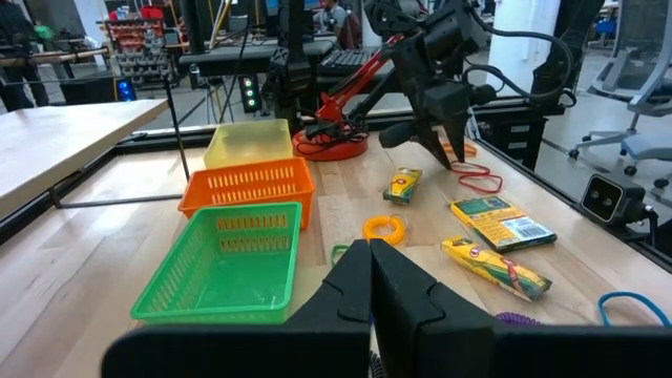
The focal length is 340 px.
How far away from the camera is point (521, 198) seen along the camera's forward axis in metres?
0.46

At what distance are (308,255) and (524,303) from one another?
8.39 inches

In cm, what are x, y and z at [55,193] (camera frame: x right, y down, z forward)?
(-43.9, 0.2, 52.0)

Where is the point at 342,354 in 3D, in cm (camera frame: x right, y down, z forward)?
(0.0, 1.7, 3.6)

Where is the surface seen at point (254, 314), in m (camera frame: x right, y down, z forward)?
(-0.057, 0.083, 0.230)

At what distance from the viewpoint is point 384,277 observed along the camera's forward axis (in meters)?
0.08

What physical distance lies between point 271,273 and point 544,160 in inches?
111.79

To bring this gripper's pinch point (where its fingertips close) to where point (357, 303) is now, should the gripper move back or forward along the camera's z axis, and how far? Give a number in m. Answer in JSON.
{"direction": "back", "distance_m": 0.045}

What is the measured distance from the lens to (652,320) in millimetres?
274

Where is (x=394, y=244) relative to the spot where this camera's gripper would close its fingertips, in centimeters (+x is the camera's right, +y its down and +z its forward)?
(5.2, 3.9, 27.2)

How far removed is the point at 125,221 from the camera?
0.46m

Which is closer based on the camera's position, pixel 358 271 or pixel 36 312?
pixel 358 271

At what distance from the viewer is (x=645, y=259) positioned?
1.108 feet

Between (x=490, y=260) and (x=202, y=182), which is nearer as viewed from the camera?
(x=490, y=260)

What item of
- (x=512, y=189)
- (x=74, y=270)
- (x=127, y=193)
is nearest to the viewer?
(x=74, y=270)

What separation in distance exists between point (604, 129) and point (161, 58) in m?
5.37

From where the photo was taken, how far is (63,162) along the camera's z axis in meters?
0.26

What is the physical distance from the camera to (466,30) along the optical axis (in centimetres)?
45.2

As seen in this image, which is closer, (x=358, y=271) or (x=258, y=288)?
(x=358, y=271)

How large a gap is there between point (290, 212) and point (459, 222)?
0.20 meters

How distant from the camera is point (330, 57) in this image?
115.3cm

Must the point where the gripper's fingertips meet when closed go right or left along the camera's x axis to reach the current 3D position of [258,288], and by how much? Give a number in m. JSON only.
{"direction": "left", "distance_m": 0.088}

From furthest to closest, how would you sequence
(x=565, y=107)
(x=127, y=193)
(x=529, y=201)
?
(x=565, y=107) > (x=127, y=193) > (x=529, y=201)

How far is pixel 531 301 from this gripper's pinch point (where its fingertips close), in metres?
0.26

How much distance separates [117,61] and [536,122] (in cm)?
544.5

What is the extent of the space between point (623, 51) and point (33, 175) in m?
3.14

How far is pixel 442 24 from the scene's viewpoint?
0.47 m
